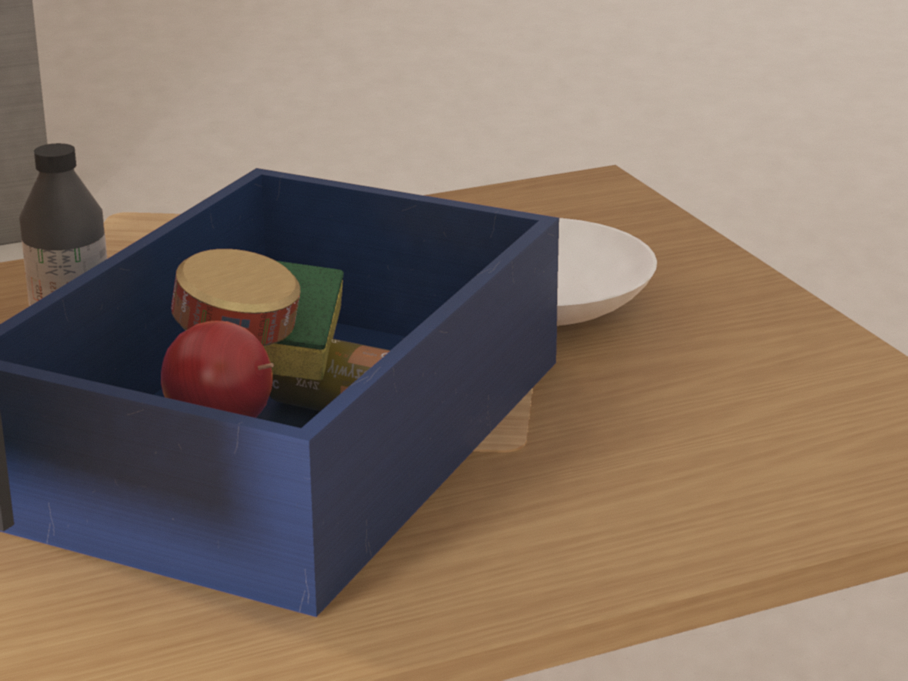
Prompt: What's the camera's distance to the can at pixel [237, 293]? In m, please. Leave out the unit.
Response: 1.22

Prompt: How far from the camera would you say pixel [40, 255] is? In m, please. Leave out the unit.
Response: 1.35

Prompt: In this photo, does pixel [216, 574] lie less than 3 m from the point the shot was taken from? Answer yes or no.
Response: Yes

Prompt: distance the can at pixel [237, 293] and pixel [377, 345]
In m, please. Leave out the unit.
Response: 0.22

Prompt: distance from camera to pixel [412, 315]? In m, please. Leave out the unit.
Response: 1.42

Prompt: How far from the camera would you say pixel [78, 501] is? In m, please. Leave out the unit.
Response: 1.13

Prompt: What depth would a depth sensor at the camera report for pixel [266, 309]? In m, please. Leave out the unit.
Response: 1.21

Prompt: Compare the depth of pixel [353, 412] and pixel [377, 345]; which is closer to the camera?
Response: pixel [353, 412]

